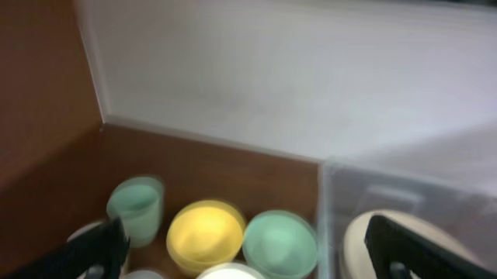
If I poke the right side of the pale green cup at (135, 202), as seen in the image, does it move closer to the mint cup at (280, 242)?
no

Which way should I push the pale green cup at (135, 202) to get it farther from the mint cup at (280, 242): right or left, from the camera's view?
left

